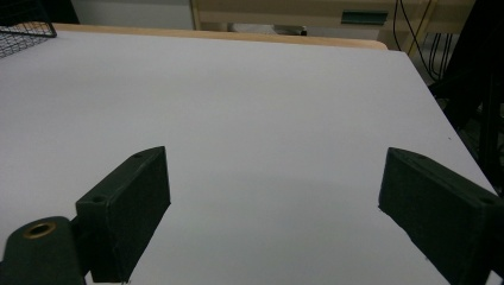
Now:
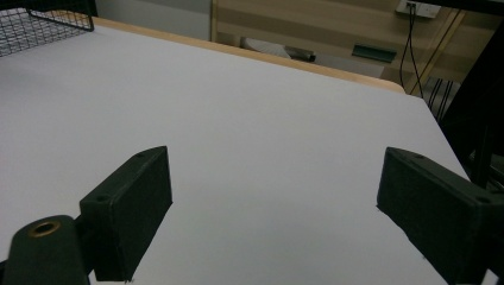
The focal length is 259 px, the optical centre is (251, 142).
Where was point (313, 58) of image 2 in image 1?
[304, 34]
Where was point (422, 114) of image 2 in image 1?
[405, 69]
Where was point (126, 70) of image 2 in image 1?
[88, 71]
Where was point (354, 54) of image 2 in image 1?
[344, 21]
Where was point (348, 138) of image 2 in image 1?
[322, 105]
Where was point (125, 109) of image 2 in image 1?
[84, 110]
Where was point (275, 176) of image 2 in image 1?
[239, 155]
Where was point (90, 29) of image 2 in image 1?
[53, 35]
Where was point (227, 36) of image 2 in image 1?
[213, 24]
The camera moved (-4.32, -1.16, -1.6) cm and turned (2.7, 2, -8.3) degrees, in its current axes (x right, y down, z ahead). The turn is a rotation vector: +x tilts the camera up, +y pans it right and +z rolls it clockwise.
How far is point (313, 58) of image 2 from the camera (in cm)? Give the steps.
Match in image 1: (304, 34)
Lens distortion: small
Without the rotation = (304, 34) rotated by (-2.7, -2, 8.3) degrees = (308, 57)
Parallax in x = 308 − 313 = -5 px, too small to triangulate
Depth ≈ 191.4 cm
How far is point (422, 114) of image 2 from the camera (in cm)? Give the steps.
Match in image 1: (405, 69)
Lens distortion: small
Without the rotation = (405, 69) rotated by (-2.7, -2, 8.3) degrees = (399, 105)
Parallax in x = 399 − 422 = -23 px
Pixels from centre = 399 − 251 = 148 px
Depth = (focal length × move right − pixels from centre × move ahead) / parallax = (259 × (-4.32) − 148 × (-1.6)) / (-23) = (-1118.88 − (-236.8)) / (-23) = -882.08 / (-23) = 38.4 cm
